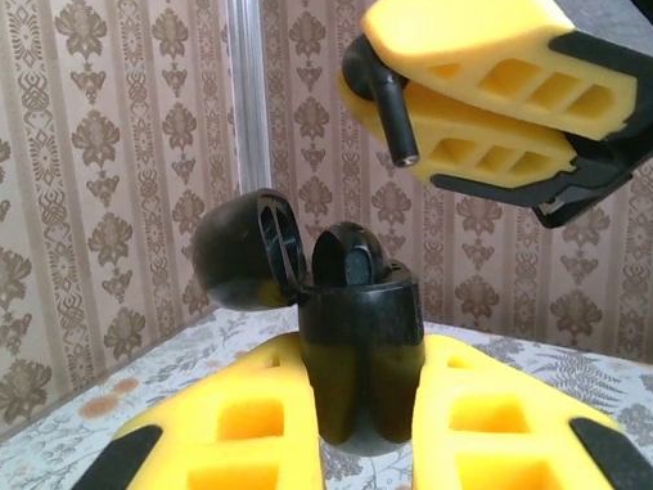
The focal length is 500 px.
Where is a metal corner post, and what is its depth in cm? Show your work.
Location: (250, 171)
Opposite edges: (228, 32), (261, 29)
Apparent size = sqrt((261 - 228)**2 + (32 - 29)**2) = 33 px
Actual size ~ 5.6 cm
Distance = focal length * actual size / apparent size = 500 * 5.6 / 33 = 84.8 cm
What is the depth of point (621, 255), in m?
0.67
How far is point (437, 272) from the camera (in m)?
0.79
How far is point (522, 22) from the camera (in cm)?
9.6
